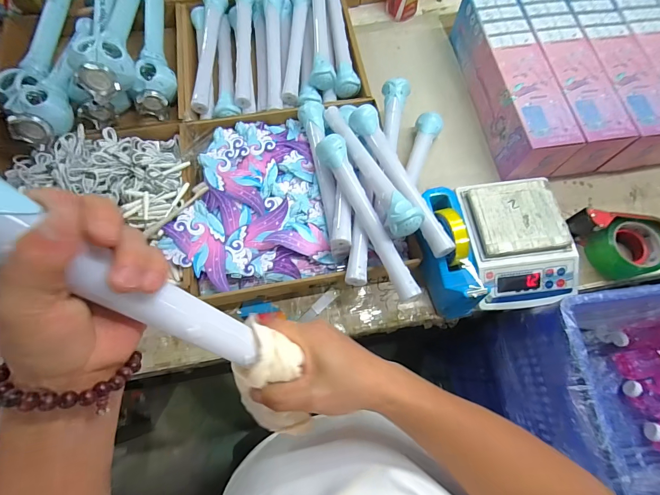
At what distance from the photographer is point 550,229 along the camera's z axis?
1.833 ft

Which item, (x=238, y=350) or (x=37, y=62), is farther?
(x=37, y=62)

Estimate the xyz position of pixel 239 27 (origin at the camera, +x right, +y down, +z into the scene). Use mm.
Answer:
(-194, -471, 720)

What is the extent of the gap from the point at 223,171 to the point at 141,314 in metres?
0.46

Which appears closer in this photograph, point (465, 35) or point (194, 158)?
point (194, 158)

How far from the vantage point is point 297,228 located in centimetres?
60.0

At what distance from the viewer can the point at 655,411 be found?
0.68 m

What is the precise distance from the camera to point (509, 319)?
2.058ft

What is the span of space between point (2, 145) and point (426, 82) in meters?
0.89

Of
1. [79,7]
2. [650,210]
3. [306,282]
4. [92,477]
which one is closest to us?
[92,477]

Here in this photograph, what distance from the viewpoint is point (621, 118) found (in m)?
0.59

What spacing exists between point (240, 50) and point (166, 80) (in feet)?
0.55

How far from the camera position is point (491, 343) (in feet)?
2.32

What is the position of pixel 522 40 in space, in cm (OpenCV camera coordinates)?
(37.4, -40.2, 65.1)

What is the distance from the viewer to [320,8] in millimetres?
735

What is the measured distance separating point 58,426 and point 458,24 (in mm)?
939

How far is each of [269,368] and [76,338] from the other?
12.6cm

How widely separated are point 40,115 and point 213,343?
648 millimetres

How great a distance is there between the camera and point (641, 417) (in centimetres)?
69.1

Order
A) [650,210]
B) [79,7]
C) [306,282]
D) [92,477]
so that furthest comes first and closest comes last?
[79,7], [650,210], [306,282], [92,477]

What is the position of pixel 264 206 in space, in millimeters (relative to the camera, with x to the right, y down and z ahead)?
(-118, -73, 606)

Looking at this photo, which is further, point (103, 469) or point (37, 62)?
point (37, 62)

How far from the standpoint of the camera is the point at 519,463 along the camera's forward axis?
0.27 metres
